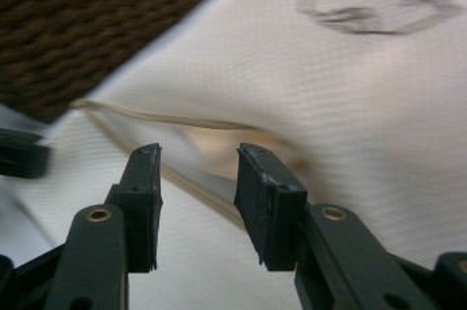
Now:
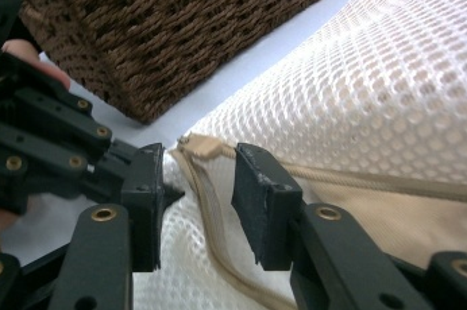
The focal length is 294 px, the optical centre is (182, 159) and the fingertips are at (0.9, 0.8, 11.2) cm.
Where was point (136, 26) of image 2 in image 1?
[33, 44]
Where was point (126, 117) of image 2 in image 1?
[30, 119]
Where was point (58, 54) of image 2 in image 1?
out of view
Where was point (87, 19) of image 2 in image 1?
out of view
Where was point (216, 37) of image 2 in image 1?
[101, 51]
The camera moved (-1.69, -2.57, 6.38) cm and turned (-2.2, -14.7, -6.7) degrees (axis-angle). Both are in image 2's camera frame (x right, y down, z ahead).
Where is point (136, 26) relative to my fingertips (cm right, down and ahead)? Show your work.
Same point in image 1: (33, 44)
Lens distortion: small
Without the rotation = (33, 44) rotated by (2.2, 14.7, 6.7) degrees = (130, 30)
Disparity in x = 130 - 136 = -6 px, too small to triangulate
Estimated depth ≈ 18.1 cm
Right of the camera = (x - centre x) * depth / focal length = (136 - 182) * 18.1 / 294 = -2.8 cm
Down from the camera = (y - centre y) * depth / focal length = (26 - 159) * 18.1 / 294 = -8.2 cm
Offset = (right, down, depth) - fingertips = (-2.8, -8.2, 18.1) - (0.9, 0.8, 11.2) = (-3.7, -9.0, 6.9) cm
Between the fingers? no
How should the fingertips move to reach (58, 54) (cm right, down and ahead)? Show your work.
Same point in image 1: out of view, so can't triangulate
Estimated depth ≈ 28.5 cm
Right of the camera = (x - centre x) * depth / focal length = (58 - 182) * 28.5 / 294 = -12.0 cm
Down from the camera = (y - centre y) * depth / focal length = (54 - 159) * 28.5 / 294 = -10.2 cm
Offset = (right, down, depth) - fingertips = (-12.0, -10.2, 28.5) - (0.9, 0.8, 11.2) = (-12.9, -11.0, 17.3) cm
Between the fingers? no
